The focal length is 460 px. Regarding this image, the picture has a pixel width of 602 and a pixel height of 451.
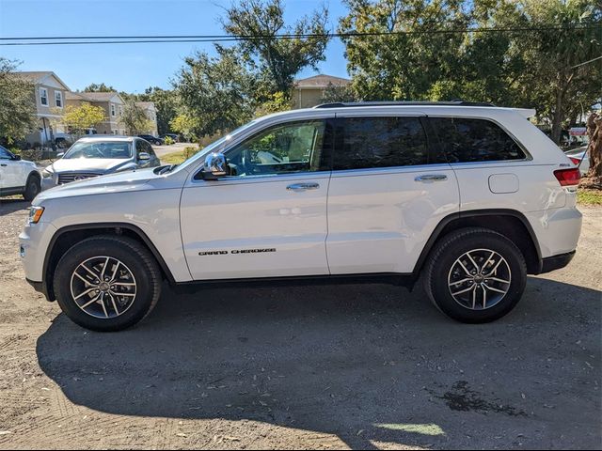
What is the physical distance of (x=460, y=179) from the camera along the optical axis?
13.1ft

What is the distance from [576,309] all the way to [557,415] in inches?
80.3

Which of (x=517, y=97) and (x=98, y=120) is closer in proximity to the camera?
(x=517, y=97)

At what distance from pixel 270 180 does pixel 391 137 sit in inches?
46.3

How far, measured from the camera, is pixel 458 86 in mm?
21406

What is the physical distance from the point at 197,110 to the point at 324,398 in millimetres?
23649

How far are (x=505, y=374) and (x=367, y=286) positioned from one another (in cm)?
205

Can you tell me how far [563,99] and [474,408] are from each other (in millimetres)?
30825

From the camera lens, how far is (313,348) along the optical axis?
382cm

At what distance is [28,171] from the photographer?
39.7ft

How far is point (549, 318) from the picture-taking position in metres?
4.33

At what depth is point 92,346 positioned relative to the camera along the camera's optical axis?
3.88m

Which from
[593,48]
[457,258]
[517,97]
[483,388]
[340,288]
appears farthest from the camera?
[517,97]

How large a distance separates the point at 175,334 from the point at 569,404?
310 centimetres

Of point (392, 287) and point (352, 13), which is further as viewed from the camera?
point (352, 13)

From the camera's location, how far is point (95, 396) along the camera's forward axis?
3172 millimetres

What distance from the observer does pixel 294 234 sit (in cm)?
396

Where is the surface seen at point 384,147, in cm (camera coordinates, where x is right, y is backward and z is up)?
(75, -411, 70)

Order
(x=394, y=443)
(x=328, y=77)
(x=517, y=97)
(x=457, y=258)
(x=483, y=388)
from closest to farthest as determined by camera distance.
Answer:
(x=394, y=443) < (x=483, y=388) < (x=457, y=258) < (x=517, y=97) < (x=328, y=77)

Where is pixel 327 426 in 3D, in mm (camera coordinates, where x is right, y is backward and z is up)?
(165, -2797, -1234)

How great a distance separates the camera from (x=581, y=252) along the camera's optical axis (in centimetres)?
643

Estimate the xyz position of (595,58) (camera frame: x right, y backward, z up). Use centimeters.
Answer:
(1486, -2294, 841)
